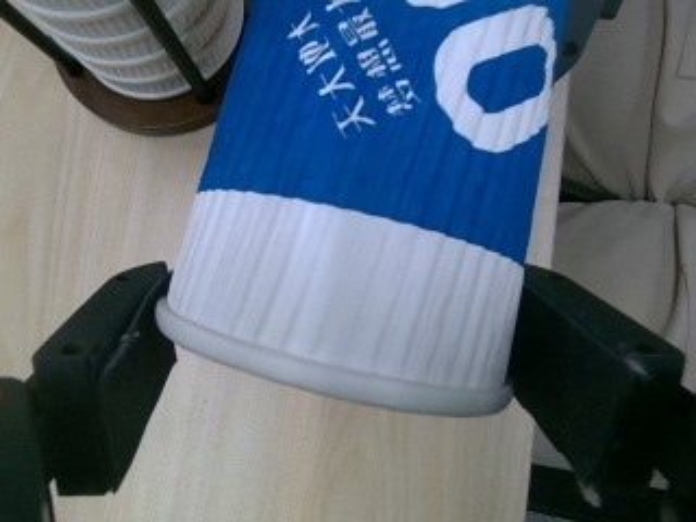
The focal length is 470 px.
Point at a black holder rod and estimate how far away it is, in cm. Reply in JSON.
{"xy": [38, 42], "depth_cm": 18.8}
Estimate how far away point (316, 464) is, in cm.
20.3
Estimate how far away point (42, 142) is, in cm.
22.5
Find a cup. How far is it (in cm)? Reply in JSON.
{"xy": [349, 277], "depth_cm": 6.7}
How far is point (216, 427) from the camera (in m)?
0.21
